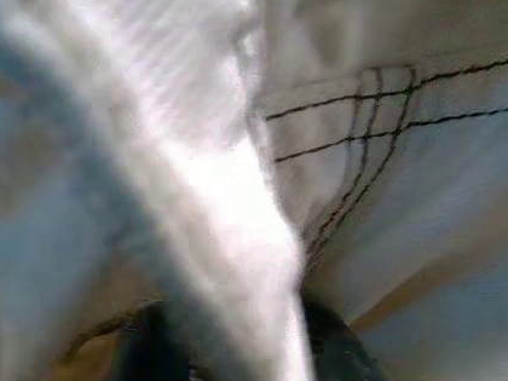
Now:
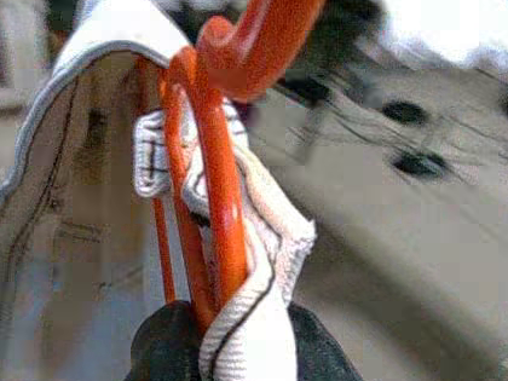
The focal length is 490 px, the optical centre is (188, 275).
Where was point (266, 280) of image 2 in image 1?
moved
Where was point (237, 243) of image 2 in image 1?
moved
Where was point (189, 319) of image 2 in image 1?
on the gripper
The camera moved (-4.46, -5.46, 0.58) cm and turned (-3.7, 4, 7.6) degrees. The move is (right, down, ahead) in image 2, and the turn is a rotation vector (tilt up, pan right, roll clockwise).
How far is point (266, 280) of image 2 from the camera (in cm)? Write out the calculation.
In image 1: it moved, so can't triangulate
Estimated depth ≈ 6.3 cm
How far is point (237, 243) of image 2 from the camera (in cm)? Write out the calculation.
In image 1: it moved, so can't triangulate
Estimated depth ≈ 6.5 cm
